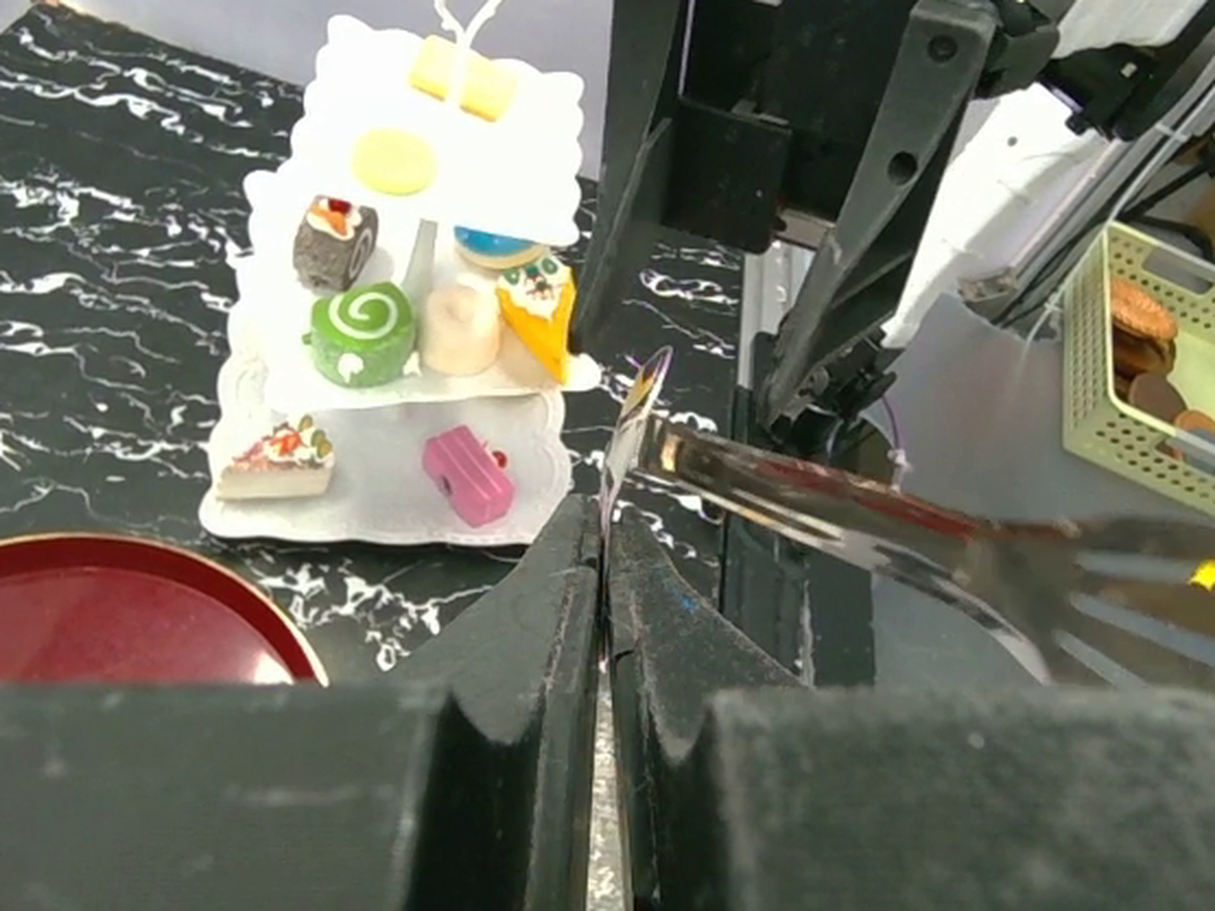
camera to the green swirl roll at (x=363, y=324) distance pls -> 0.532 m
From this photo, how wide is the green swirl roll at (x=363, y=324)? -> 0.058 m
